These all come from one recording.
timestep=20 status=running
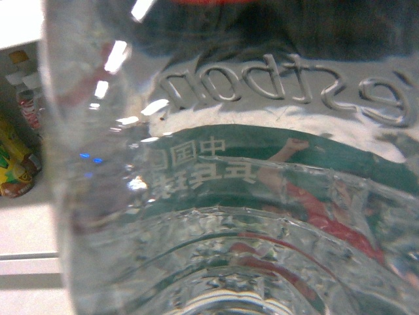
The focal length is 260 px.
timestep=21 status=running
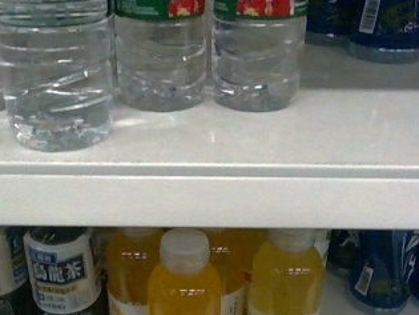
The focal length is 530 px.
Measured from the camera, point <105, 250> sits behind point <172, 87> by 0.117 meters.
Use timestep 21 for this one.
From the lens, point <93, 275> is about 0.466 meters away.
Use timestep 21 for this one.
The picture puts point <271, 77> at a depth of 0.365 meters.
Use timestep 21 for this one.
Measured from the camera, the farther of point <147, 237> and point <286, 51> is point <147, 237>.
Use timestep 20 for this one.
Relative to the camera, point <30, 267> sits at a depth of 0.409 meters.
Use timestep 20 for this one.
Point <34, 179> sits 0.595 meters from the camera.
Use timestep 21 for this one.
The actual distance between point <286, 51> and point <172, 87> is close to 0.080 meters.
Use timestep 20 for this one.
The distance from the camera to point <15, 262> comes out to 0.418 meters.
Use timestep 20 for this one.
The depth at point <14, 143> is 0.545 meters.
